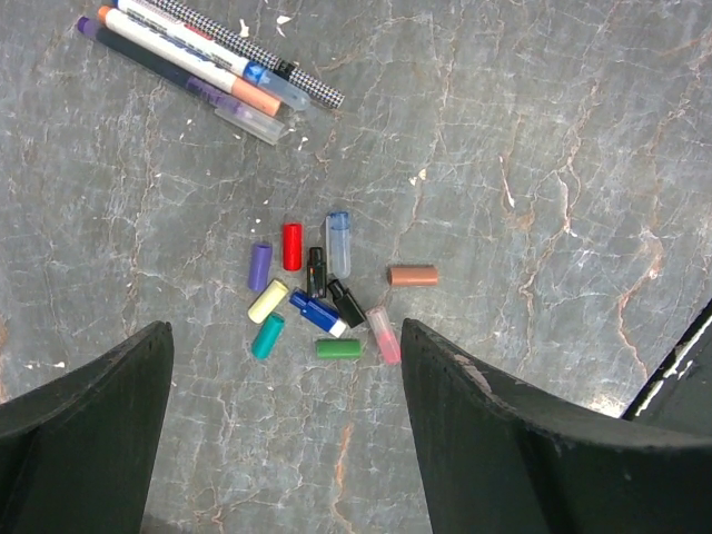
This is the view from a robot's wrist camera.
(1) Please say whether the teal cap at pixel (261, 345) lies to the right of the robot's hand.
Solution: No
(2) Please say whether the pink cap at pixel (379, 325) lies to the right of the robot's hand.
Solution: Yes
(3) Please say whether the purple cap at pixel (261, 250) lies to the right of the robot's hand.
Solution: No
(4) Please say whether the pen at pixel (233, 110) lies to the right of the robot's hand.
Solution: No
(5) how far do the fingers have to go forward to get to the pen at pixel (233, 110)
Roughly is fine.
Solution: 0.18 m
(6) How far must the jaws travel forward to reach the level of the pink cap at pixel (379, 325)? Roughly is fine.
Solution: 0.09 m
